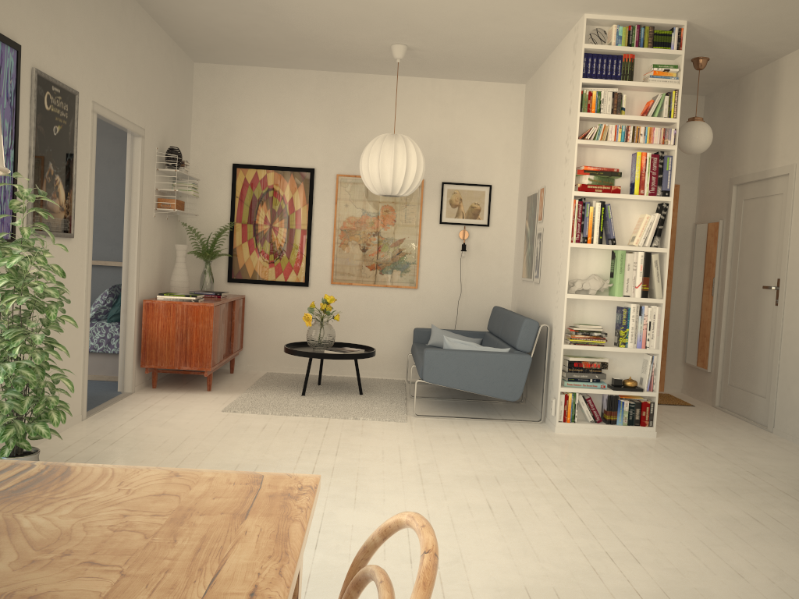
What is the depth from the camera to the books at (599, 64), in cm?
486.6
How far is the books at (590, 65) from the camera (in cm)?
486.4
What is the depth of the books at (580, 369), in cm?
496.1
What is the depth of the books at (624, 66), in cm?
488.2
